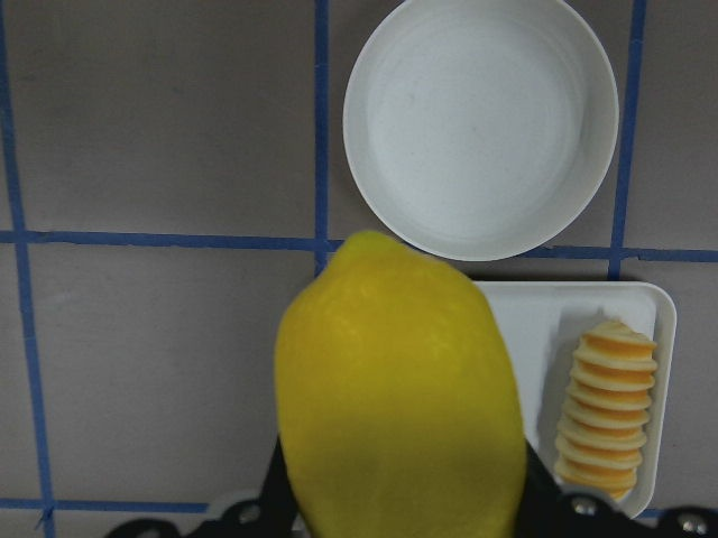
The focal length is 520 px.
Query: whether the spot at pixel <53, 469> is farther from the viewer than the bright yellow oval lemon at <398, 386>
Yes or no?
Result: Yes
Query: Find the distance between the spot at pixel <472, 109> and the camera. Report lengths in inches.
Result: About 15.5 in
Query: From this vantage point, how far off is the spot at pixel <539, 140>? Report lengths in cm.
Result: About 39.8 cm
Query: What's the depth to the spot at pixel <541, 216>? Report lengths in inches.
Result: About 15.7 in
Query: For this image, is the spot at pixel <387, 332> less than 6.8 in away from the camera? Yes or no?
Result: Yes
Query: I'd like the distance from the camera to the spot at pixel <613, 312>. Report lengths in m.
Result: About 0.427 m
